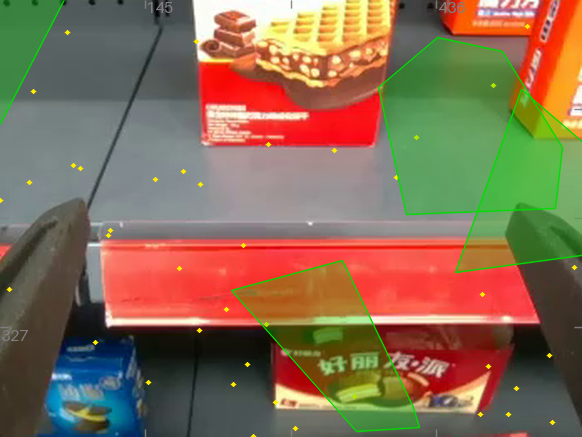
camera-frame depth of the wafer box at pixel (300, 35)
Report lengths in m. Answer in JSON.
{"value_m": 0.279}

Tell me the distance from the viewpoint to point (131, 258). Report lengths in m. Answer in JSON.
{"value_m": 0.247}

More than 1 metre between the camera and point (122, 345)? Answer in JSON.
{"value": false}

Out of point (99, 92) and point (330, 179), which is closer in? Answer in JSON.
{"value": "point (330, 179)"}

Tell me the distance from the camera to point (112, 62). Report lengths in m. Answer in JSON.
{"value_m": 0.408}

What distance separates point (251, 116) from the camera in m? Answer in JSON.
{"value_m": 0.305}

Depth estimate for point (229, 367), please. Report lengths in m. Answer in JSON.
{"value_m": 0.659}

